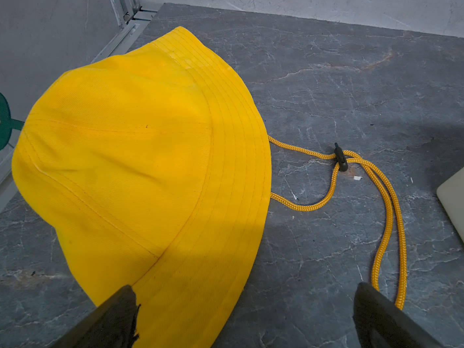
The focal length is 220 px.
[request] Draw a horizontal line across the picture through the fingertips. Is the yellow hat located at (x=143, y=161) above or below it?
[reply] Above.
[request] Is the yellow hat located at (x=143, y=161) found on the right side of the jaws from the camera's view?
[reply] No.
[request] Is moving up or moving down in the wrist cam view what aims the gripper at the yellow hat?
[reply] Up.
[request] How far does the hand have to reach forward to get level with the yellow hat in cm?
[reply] About 8.6cm.
